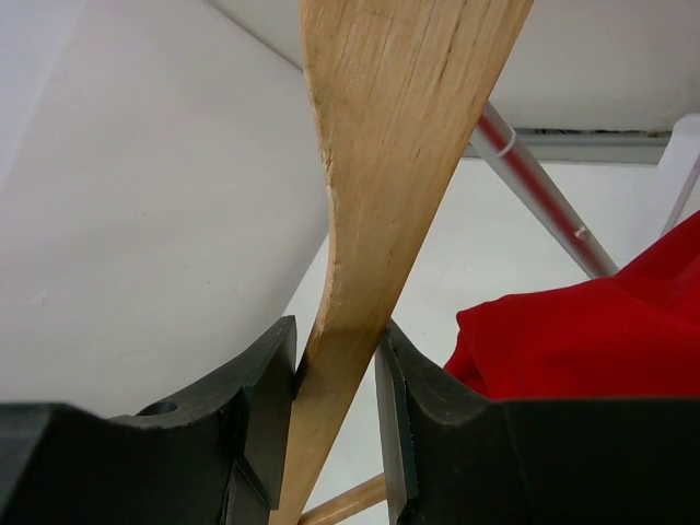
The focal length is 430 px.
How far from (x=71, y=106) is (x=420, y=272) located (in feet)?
2.066

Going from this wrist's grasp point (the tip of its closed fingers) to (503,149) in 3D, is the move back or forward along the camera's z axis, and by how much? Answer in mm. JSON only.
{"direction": "forward", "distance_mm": 107}

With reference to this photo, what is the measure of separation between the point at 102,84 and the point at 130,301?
394mm

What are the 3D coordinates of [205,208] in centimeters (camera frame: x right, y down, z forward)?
(-28.8, -11.2, 84.6)

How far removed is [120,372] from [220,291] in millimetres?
257

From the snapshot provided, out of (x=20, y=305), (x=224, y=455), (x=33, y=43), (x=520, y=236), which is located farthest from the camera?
(x=20, y=305)

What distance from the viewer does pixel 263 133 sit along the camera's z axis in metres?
0.846

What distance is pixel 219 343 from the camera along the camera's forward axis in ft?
3.115

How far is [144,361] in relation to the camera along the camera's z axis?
89.1 centimetres

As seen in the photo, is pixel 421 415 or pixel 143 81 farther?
pixel 143 81

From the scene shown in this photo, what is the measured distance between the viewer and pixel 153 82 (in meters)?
0.743

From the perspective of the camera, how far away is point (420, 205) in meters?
0.108

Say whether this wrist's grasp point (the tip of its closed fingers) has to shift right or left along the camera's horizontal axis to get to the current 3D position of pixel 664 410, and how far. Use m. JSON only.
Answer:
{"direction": "right", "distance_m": 0.030}

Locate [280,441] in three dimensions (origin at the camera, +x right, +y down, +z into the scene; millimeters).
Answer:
(-18, 44, 108)

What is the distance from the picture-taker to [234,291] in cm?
92.6

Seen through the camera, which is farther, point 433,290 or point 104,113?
point 104,113

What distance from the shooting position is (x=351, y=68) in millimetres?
89

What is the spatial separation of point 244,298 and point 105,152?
384 millimetres

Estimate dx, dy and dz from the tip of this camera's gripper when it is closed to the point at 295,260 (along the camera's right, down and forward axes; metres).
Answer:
(-0.120, -0.030, 0.813)

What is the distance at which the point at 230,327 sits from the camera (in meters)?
0.949

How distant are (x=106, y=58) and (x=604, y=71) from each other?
72.9 centimetres

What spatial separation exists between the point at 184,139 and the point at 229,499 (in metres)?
0.824

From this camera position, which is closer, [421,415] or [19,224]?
[421,415]

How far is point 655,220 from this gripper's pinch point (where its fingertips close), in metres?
0.408

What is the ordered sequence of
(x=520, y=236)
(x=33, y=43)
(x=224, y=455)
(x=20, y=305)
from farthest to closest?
1. (x=20, y=305)
2. (x=33, y=43)
3. (x=520, y=236)
4. (x=224, y=455)

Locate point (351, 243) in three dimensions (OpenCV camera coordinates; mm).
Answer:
(0, -6, 111)

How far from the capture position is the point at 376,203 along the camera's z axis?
0.106 metres
